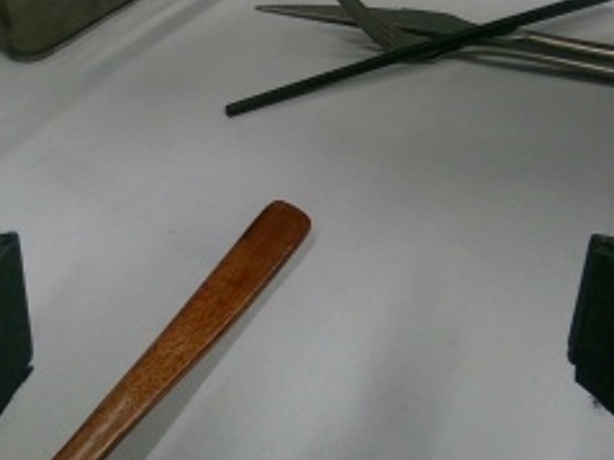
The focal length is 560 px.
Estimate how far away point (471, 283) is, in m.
0.17
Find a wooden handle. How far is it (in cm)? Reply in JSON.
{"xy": [273, 235], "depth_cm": 17.0}
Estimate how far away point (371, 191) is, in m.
0.19
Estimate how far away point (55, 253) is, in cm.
16.7
